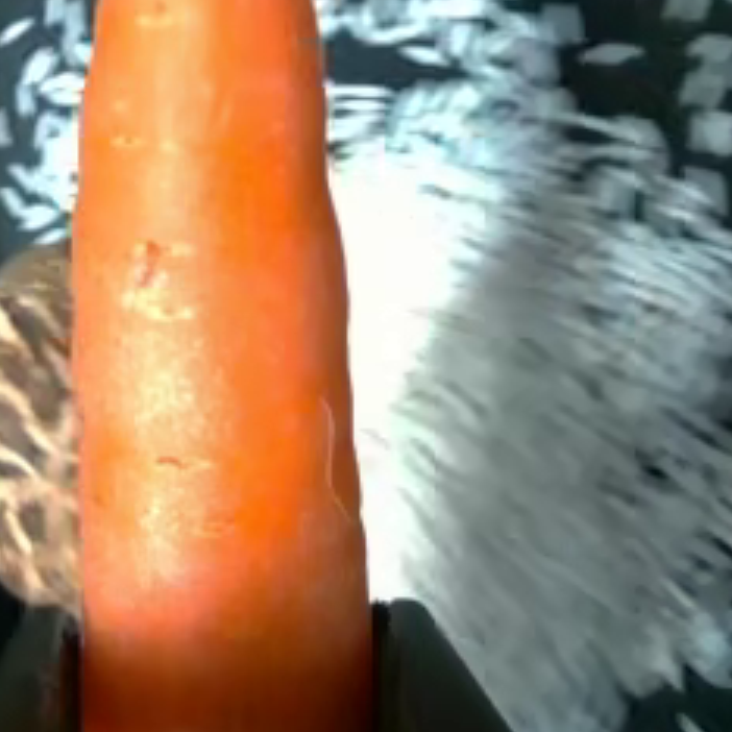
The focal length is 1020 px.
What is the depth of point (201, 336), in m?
0.081
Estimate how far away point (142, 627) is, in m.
0.080
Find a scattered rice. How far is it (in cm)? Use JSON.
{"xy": [580, 392], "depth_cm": 17.6}
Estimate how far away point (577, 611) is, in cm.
17.7
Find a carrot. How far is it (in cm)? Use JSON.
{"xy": [211, 301], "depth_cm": 8.2}
